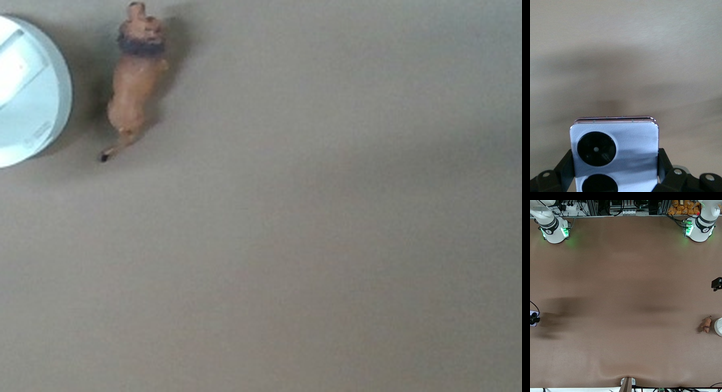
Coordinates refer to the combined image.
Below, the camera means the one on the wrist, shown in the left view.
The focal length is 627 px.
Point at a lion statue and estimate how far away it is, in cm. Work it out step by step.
Pixel: (136, 84)
Edges: (113, 80), (156, 86)
Size in the image = √((156 - 113)² + (86 - 80)²) = 43 px
Real size ≈ 3.1 cm
Depth = focal length × real size / size in the image = 627 × 3.1 / 43 = 45.2 cm
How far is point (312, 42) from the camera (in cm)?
48.5
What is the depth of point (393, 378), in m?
0.56
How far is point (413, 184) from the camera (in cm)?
51.0
